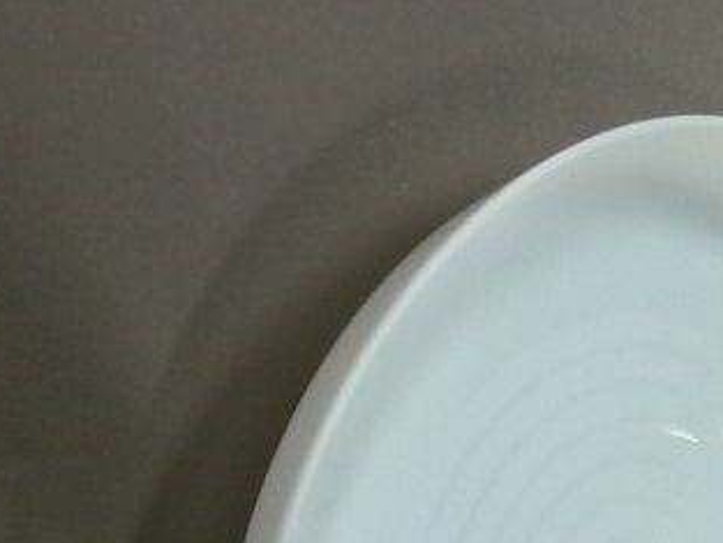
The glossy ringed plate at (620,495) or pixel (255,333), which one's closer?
It's pixel (255,333).
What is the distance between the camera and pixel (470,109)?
I'd say 7.3 inches.
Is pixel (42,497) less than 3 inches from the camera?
No
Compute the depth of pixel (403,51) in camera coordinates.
Looks like 6.9 inches.
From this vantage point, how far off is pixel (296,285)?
About 6.5 inches from the camera.
